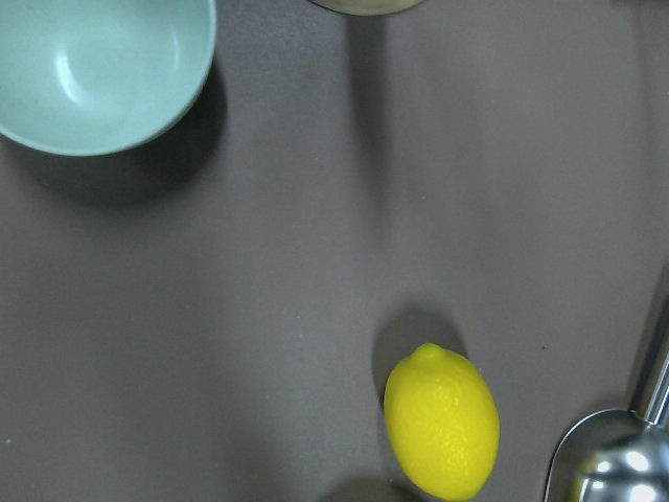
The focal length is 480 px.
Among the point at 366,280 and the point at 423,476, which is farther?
the point at 366,280

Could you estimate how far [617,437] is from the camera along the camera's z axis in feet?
1.028

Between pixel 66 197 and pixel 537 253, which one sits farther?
pixel 537 253

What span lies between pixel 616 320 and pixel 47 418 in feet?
1.228

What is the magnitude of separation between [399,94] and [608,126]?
0.143 meters

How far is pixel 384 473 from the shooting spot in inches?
12.57

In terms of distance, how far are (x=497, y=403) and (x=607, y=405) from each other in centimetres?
7.9

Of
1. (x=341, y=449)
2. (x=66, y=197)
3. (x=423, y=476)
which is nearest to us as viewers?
(x=423, y=476)

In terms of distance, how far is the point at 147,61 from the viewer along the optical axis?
28.6cm

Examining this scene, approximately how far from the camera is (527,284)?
1.057ft

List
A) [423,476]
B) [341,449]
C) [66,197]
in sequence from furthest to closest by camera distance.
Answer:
1. [341,449]
2. [66,197]
3. [423,476]

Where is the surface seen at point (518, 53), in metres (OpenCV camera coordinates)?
(0.119, -0.128, 0.315)

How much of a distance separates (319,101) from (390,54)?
5.5 cm

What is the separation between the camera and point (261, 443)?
31.1cm

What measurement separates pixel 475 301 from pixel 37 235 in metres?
0.278

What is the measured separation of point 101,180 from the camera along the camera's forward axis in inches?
11.61

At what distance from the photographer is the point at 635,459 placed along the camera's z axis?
0.306 meters

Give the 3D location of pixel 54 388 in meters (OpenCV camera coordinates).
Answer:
(-0.173, 0.086, 0.297)

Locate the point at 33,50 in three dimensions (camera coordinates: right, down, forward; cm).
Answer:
(-17.1, -11.3, 27.2)

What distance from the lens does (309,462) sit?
0.314 meters

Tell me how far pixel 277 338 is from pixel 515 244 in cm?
16.8

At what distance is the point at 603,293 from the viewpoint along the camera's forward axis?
32.7cm

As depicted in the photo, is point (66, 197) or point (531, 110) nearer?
point (66, 197)
